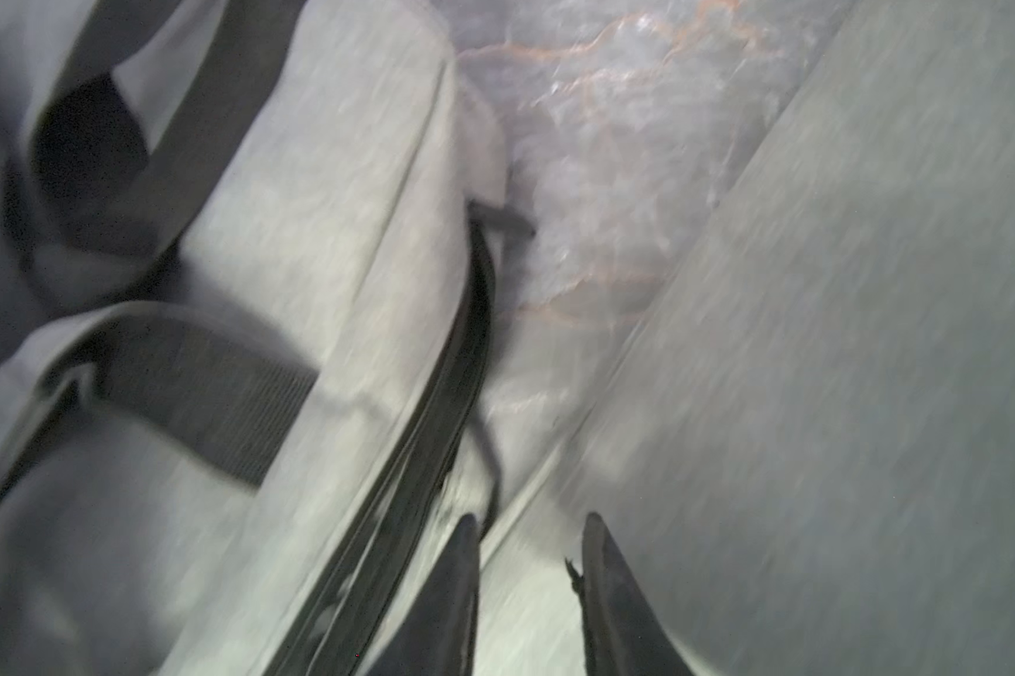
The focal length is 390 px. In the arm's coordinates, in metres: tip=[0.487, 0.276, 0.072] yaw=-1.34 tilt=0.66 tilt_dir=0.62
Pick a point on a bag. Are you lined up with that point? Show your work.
Bag: at (220, 535)
Going straight down, the gripper lands at: (552, 503)
Error right in the image ≈ -0.080 m
Error up in the image ≈ -0.003 m
Image right, in the arm's axes = (cos(yaw), sin(yaw)) = (cos(-1.34), sin(-1.34)) = (0.229, -0.973)
Image up, in the arm's axes = (-sin(yaw), cos(yaw)) = (0.973, 0.229)
Move = error right × image right + error up × image up = -0.080 × (0.229, -0.973) + (-0.003) × (0.973, 0.229) = (-0.021, 0.077) m
Target = tip + move = (0.487, 0.276) + (-0.021, 0.077) = (0.466, 0.353) m
Distance to move = √((-0.021)² + 0.077²) = 0.080 m
Lined up (within 0.02 m)? 0.080 ≥ 0.02, so no
